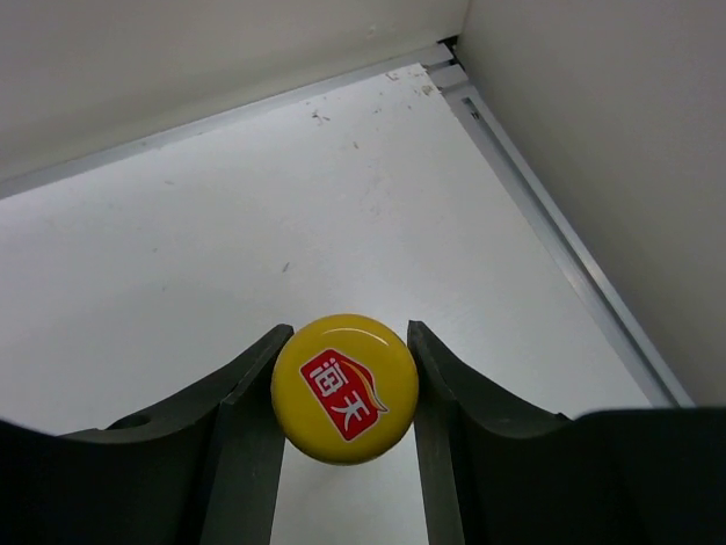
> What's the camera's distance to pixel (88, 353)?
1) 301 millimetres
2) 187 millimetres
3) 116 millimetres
1
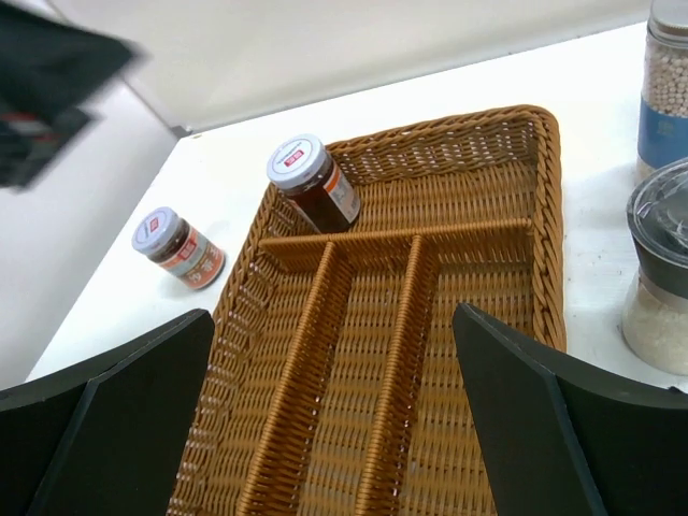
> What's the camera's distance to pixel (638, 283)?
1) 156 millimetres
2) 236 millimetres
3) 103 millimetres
2
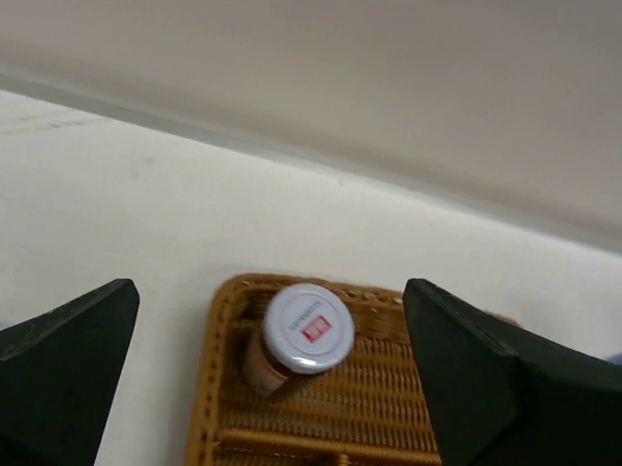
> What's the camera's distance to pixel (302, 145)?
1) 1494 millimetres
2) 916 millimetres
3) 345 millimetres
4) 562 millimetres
4
